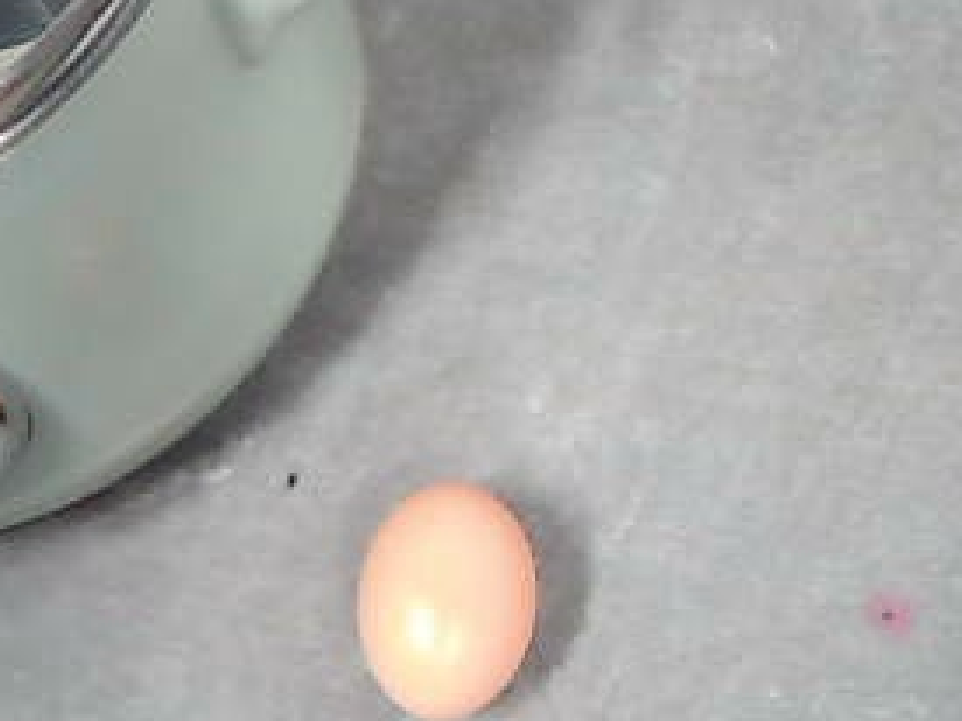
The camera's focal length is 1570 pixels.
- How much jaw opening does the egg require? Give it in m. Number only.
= 0.042
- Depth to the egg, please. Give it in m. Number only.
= 0.362
